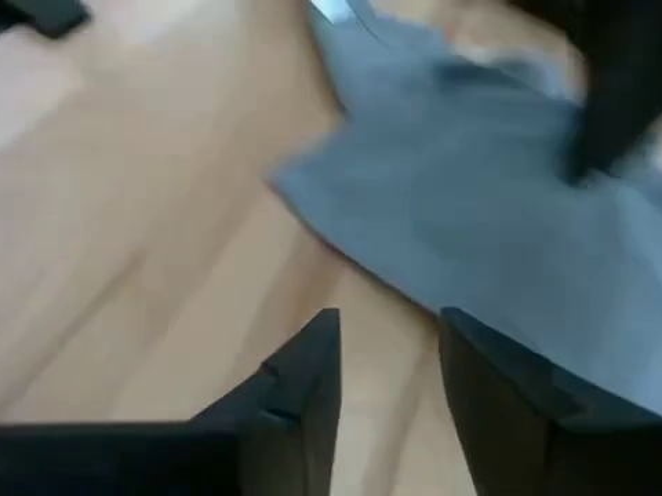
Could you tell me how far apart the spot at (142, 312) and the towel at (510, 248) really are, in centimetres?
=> 14.6 centimetres.
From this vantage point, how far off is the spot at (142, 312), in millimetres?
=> 150 millimetres.
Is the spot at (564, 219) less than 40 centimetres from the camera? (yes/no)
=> Yes.
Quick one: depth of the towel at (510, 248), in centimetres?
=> 18.9 centimetres.
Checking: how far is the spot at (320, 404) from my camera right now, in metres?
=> 0.078 metres.
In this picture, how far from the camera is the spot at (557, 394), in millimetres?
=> 65 millimetres.
